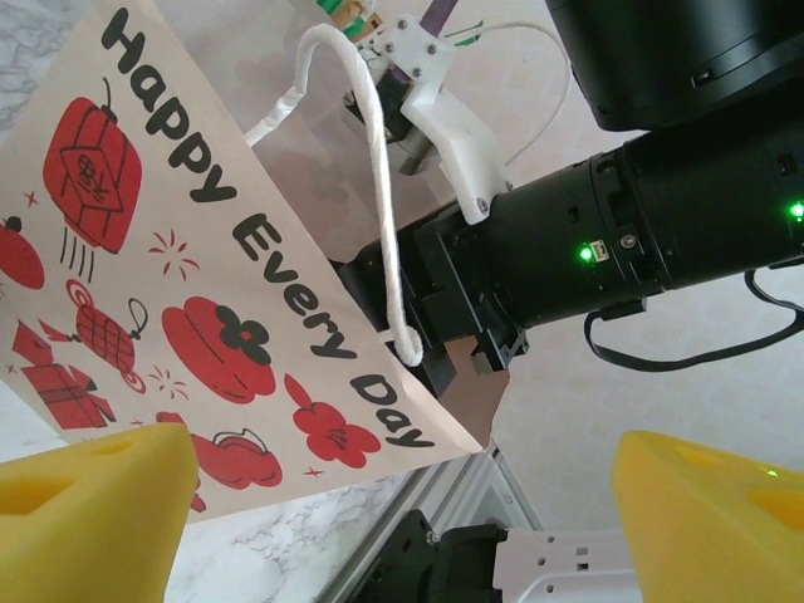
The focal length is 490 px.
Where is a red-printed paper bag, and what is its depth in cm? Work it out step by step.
Location: (168, 294)
Edges: (23, 117), (303, 496)
Apparent size = sqrt((303 - 23)^2 + (496 - 117)^2) = 471 px
Real size ≈ 20.3 cm
Depth = focal length * real size / apparent size = 490 * 20.3 / 471 = 21.1 cm
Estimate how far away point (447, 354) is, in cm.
19.7
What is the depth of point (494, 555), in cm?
37.0
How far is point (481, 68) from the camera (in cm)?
57.6
